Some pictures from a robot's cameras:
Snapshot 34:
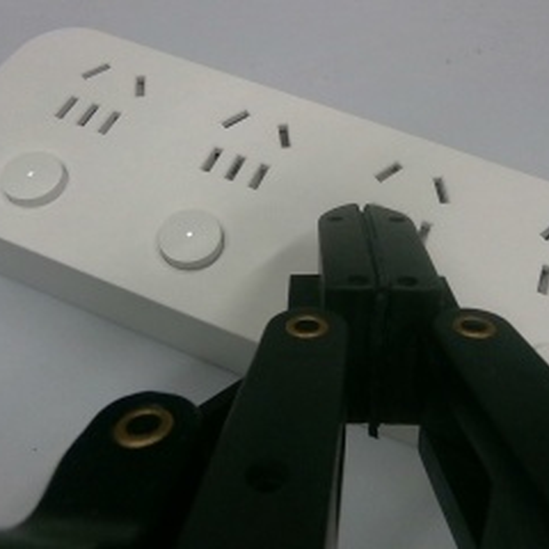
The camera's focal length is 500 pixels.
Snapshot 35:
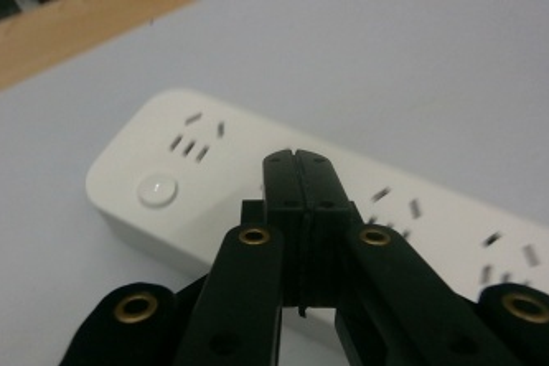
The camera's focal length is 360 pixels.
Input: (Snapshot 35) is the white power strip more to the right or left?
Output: Left.
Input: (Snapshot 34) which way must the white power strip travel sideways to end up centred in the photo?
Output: Right.
